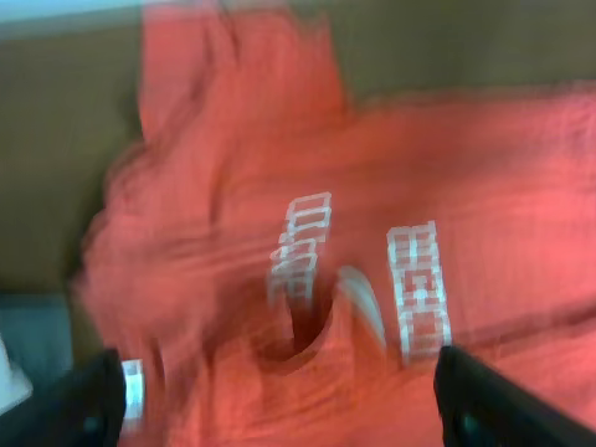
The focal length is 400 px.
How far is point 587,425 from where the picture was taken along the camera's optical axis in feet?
1.298

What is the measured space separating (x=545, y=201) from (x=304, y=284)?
268 millimetres

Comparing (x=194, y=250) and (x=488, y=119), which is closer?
(x=194, y=250)

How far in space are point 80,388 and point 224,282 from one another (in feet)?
0.924

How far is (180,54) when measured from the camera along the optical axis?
1.229ft

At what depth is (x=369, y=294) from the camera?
0.374 meters

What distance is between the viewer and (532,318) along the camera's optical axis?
401mm

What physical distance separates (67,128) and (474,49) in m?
0.415

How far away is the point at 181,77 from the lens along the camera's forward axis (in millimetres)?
371

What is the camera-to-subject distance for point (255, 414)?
34.2 cm

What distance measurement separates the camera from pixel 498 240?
15.97 inches

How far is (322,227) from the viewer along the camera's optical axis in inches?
14.77

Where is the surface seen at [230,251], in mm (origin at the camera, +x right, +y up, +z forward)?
(-60, -25, 357)

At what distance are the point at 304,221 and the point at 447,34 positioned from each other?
0.258 metres

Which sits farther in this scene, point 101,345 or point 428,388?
point 428,388

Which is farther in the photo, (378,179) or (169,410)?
(378,179)

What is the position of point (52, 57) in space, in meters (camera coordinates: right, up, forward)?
(-0.221, 0.149, 0.352)

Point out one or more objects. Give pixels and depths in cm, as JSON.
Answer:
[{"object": "shirt", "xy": [383, 248], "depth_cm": 38.3}]
